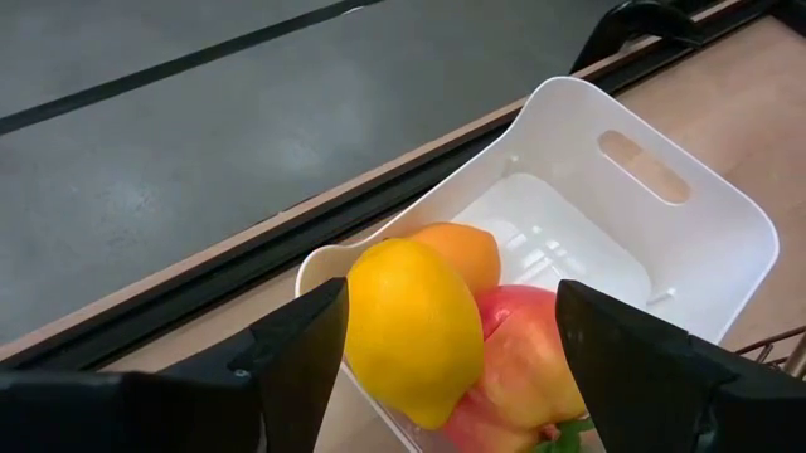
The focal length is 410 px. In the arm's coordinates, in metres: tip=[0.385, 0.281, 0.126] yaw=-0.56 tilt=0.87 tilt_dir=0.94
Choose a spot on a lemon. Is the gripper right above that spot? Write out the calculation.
Lemon: pixel (409, 329)
Going straight down, the gripper lands at: (429, 331)
Offset right in the picture ≈ -0.006 m
Offset up in the picture ≈ 0.001 m
Picture right, in the arm's axes = (cos(yaw), sin(yaw)) = (cos(-0.56), sin(-0.56)) = (0.847, -0.531)
Picture up, in the arm's axes = (-sin(yaw), cos(yaw)) = (0.531, 0.847)
Move = offset right · picture right + offset up · picture up = -0.006 · (0.847, -0.531) + 0.001 · (0.531, 0.847) = (-0.005, 0.004) m
New position = tip + move = (0.385, 0.281) + (-0.005, 0.004) = (0.380, 0.285) m
Distance to move = √((-0.005)² + 0.004²) = 0.006 m
Lined up (within 0.02 m)? 0.006 < 0.02, so yes
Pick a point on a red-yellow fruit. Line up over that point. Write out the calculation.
Red-yellow fruit: pixel (529, 365)
Going straight down, the gripper lands at: (429, 331)
Offset right in the picture ≈ 0.044 m
Offset up in the picture ≈ -0.004 m
Picture right, in the arm's axes = (cos(yaw), sin(yaw)) = (cos(-0.56), sin(-0.56)) = (0.847, -0.531)
Picture up, in the arm's axes = (-sin(yaw), cos(yaw)) = (0.531, 0.847)
Move = offset right · picture right + offset up · picture up = 0.044 · (0.847, -0.531) + (-0.004) · (0.531, 0.847) = (0.035, -0.027) m
New position = tip + move = (0.385, 0.281) + (0.035, -0.027) = (0.420, 0.254) m
Distance to move = √(0.035² + (-0.027)²) = 0.044 m
Lined up before moving (within 0.02 m)? 0.044 ≥ 0.02, so no
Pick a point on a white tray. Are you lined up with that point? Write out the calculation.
White tray: pixel (705, 239)
Going straight down, the gripper lands at: (429, 331)
Offset right in the picture ≈ 0.159 m
Offset up in the picture ≈ 0.068 m
Picture right, in the arm's axes = (cos(yaw), sin(yaw)) = (cos(-0.56), sin(-0.56)) = (0.847, -0.531)
Picture up, in the arm's axes = (-sin(yaw), cos(yaw)) = (0.531, 0.847)
Move = offset right · picture right + offset up · picture up = 0.159 · (0.847, -0.531) + 0.068 · (0.531, 0.847) = (0.171, -0.027) m
New position = tip + move = (0.385, 0.281) + (0.171, -0.027) = (0.556, 0.254) m
Distance to move = √(0.171² + (-0.027)²) = 0.173 m
Lined up (within 0.02 m)? 0.173 ≥ 0.02, so no
